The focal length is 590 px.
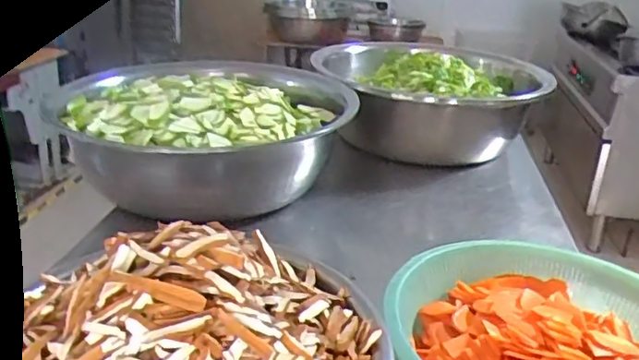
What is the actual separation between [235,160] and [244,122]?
0.535 ft

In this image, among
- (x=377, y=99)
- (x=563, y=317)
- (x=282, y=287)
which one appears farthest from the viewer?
(x=377, y=99)

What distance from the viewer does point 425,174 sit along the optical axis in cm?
134.2

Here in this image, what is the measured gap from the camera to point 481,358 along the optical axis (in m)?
0.60

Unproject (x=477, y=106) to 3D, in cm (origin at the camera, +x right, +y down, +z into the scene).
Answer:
(32.1, -14.9, 120.0)

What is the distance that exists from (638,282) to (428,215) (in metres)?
0.42

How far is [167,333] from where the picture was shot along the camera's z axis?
44.0 cm

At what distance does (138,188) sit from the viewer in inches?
37.49

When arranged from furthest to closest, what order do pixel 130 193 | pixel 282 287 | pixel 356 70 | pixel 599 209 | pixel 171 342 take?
1. pixel 599 209
2. pixel 356 70
3. pixel 130 193
4. pixel 282 287
5. pixel 171 342

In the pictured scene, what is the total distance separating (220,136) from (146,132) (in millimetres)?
118

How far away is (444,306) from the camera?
685 mm

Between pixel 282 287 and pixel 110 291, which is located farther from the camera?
pixel 282 287

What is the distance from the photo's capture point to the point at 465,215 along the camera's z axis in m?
1.09

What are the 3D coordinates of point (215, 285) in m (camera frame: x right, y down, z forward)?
(-0.083, 0.085, 0.476)

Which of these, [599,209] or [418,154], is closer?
[418,154]

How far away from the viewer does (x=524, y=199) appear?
118.0 cm

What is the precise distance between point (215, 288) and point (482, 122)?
3.074ft

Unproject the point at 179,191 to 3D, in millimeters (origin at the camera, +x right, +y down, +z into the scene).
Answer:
(-216, 18, 916)

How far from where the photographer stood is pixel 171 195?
92.7cm

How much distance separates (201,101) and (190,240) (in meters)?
0.57

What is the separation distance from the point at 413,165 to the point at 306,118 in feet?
1.05

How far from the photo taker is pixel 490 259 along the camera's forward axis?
2.458 ft

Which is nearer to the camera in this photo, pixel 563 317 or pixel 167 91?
pixel 563 317
